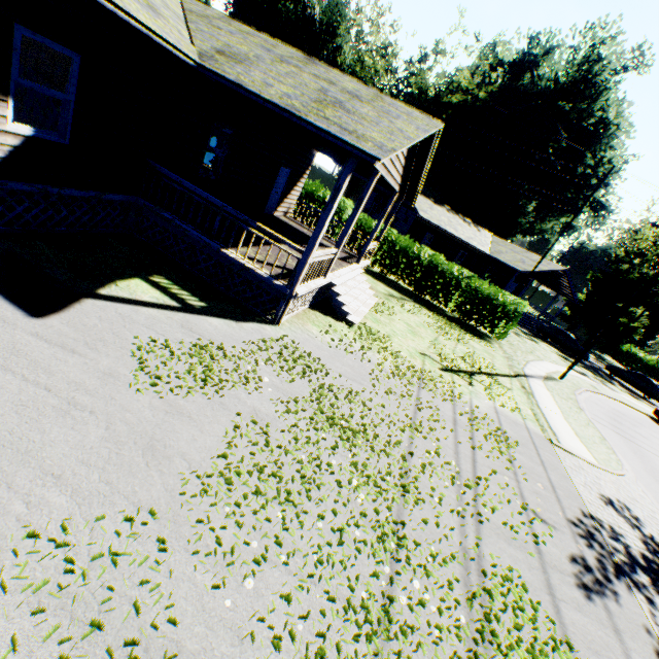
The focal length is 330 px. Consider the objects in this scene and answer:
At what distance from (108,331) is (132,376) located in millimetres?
1169

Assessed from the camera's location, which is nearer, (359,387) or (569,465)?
(359,387)

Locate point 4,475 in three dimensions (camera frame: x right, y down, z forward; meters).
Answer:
(-3.18, 1.43, 3.23)

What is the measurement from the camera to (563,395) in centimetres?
1620

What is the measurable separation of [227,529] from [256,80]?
331 inches

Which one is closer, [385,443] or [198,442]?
[198,442]

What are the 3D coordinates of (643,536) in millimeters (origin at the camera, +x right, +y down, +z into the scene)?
(7586, 5020, 7973)

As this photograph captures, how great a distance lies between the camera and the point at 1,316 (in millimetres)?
4805

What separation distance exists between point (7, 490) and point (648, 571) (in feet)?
36.0

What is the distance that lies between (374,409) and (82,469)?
5.28 metres

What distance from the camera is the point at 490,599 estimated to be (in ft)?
15.0

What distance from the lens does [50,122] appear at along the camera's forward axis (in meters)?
8.87

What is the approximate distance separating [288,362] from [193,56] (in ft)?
21.5

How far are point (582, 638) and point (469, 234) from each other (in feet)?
113

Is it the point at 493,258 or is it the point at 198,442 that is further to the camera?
the point at 493,258

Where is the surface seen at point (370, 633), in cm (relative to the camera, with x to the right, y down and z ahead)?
(43, 324, 351)

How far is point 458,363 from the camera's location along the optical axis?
13055 millimetres

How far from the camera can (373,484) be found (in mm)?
5387

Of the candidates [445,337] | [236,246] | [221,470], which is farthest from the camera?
[445,337]

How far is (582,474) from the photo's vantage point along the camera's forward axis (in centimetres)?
953

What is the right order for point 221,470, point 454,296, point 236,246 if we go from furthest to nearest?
point 454,296
point 236,246
point 221,470

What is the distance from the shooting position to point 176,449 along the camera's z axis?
431cm

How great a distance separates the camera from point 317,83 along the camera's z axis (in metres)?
8.80
